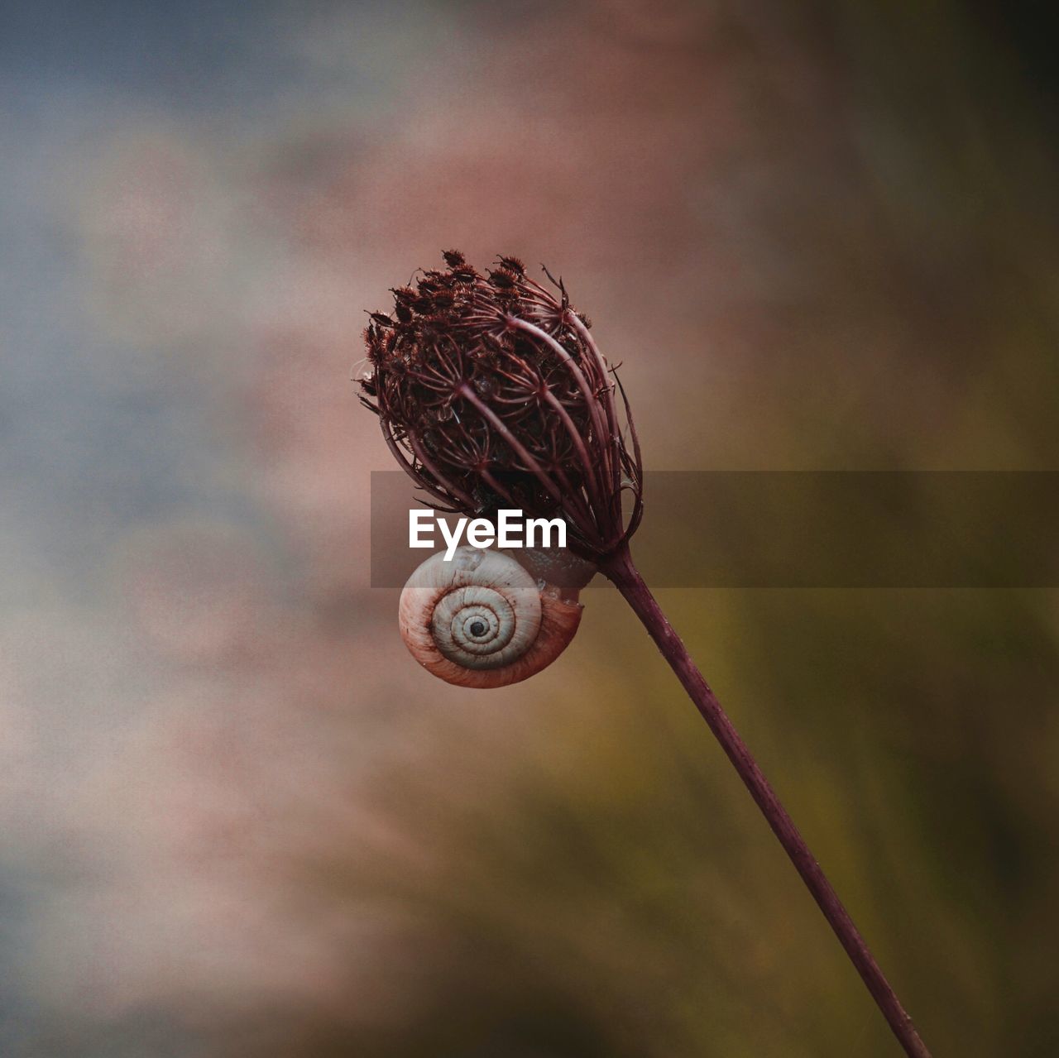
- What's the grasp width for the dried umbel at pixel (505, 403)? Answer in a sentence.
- In reality, the dried umbel at pixel (505, 403) is 2 centimeters wide.
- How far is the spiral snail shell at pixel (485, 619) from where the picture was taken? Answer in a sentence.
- The camera is separated from the spiral snail shell at pixel (485, 619) by 14 centimeters.
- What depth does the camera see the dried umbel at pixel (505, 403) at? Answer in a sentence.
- Measured from the camera, the dried umbel at pixel (505, 403) is 14 centimeters away.
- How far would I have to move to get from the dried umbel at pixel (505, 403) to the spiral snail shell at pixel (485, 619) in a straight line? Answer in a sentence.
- Going straight from the dried umbel at pixel (505, 403) to the spiral snail shell at pixel (485, 619) covers 2 centimeters.
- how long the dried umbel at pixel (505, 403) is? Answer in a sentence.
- At full length, the dried umbel at pixel (505, 403) measures close to 3 centimeters.
